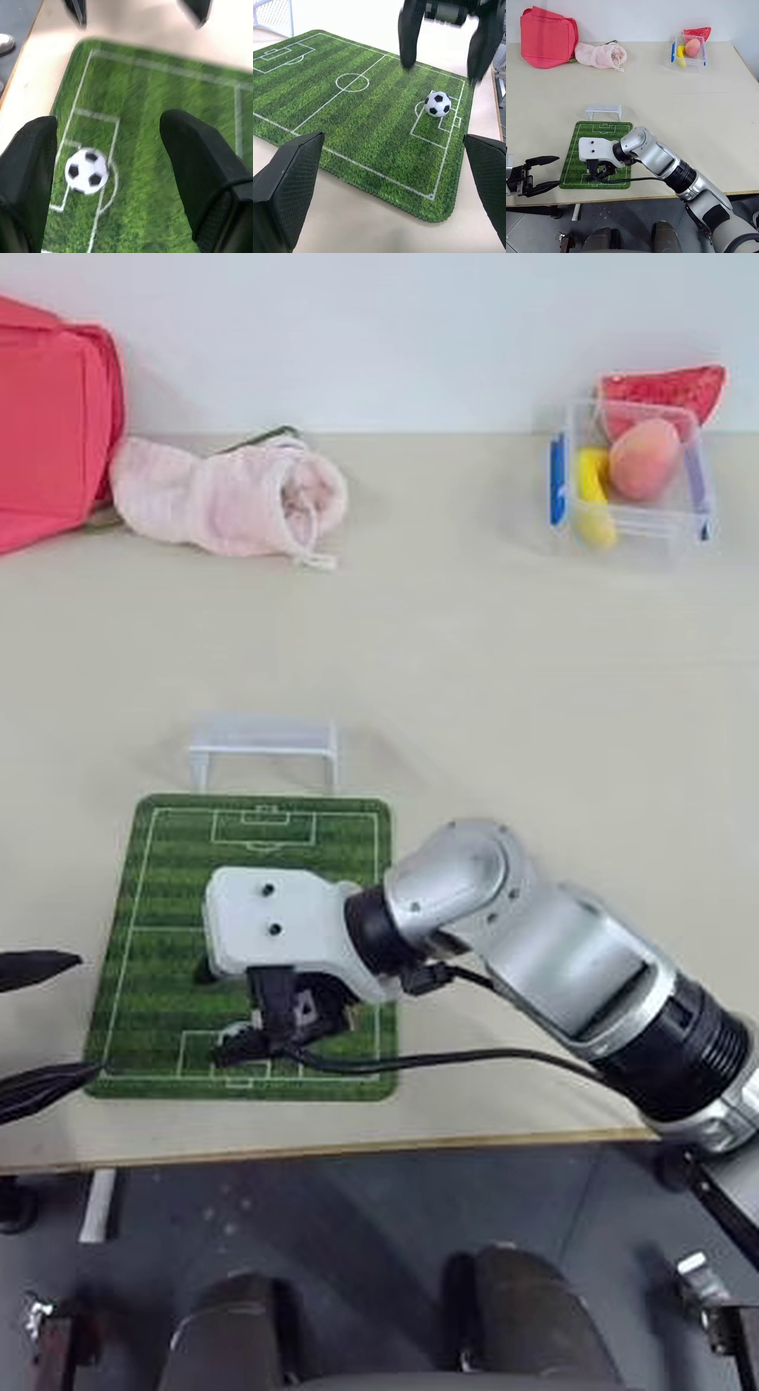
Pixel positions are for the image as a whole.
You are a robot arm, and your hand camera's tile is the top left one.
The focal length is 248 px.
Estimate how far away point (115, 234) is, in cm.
12.6
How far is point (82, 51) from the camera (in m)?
0.174
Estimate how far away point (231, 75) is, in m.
0.169
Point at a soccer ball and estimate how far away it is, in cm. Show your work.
Position in the image: (86, 170)
Edges: (86, 147), (86, 194)
Size in pixels = 194 - 147 = 47 px
Physical size: about 2.6 cm
Depth = focal length * physical size / size in pixels = 248 * 2.6 / 47 = 13.7 cm
